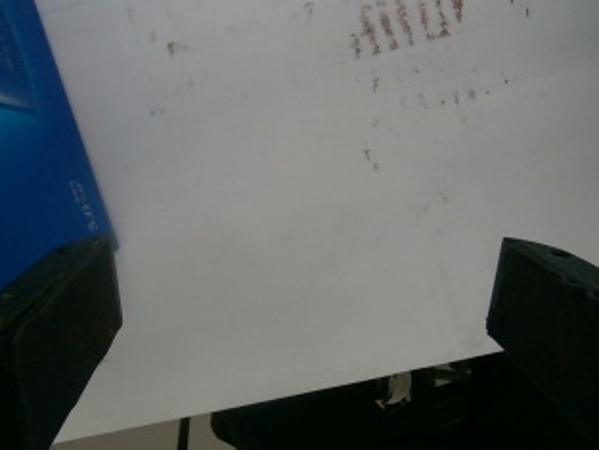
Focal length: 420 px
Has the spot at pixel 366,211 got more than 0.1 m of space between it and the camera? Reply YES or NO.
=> YES
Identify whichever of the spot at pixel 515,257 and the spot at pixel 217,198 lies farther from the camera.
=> The spot at pixel 217,198 is the farther one.
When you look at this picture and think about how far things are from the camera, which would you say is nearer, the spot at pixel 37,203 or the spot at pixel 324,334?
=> The spot at pixel 37,203 is the nearer one.
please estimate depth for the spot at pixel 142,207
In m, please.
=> 0.277 m or so.
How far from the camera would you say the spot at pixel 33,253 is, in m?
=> About 0.183 m.
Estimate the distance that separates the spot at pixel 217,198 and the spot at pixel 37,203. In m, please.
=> It's about 0.113 m.
